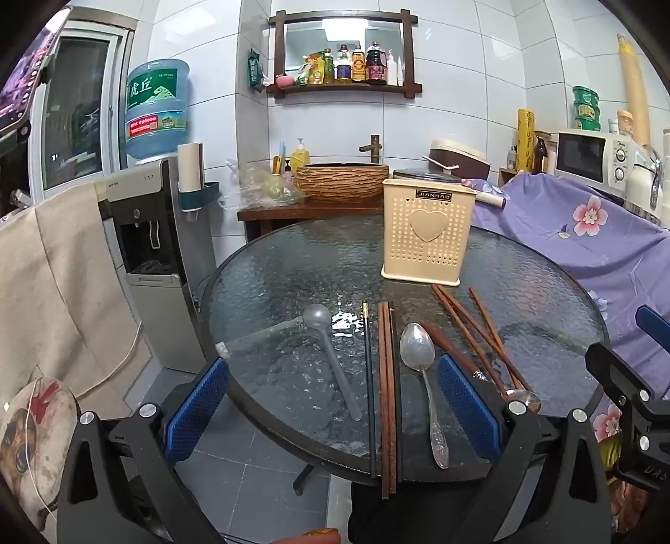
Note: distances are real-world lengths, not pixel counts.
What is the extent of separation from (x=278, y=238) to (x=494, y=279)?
1.621 ft

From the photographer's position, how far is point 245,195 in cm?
90.3

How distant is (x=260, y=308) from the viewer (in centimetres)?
35.1

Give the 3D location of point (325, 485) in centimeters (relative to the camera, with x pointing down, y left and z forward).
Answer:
(66.2, 3.1, 64.0)

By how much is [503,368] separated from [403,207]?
25.6 cm

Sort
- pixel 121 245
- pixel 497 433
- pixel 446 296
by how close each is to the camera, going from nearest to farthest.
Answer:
pixel 497 433 → pixel 446 296 → pixel 121 245

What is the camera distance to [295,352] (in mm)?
274

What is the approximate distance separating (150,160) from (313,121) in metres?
0.818

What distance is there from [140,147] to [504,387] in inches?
44.49

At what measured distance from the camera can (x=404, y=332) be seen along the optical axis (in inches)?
10.71

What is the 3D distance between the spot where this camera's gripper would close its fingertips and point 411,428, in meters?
0.124

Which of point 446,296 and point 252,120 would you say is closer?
point 446,296

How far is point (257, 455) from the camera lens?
727mm

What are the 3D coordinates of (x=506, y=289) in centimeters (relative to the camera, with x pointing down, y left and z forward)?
(1.4, -30.2, 37.9)

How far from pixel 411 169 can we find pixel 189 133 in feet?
3.145

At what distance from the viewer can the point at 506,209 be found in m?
0.758

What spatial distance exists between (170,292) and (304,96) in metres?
1.124

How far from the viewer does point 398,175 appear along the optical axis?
0.910m

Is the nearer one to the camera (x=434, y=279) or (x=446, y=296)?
(x=446, y=296)

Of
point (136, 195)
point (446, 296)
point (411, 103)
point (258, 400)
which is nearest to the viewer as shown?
point (258, 400)

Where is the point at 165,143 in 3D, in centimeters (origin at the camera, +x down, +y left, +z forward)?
(-49.7, 60.8, 67.6)

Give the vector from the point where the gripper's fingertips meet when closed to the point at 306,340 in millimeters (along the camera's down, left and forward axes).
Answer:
(33, 33, 162)

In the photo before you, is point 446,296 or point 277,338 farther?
point 446,296

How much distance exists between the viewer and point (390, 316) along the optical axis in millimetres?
322

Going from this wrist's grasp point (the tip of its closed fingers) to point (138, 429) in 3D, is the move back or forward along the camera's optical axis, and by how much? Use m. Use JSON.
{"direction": "back", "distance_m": 0.080}

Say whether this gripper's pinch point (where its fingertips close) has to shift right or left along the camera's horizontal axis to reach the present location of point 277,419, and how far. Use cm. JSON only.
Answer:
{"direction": "left", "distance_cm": 4.9}

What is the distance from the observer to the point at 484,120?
1.031m
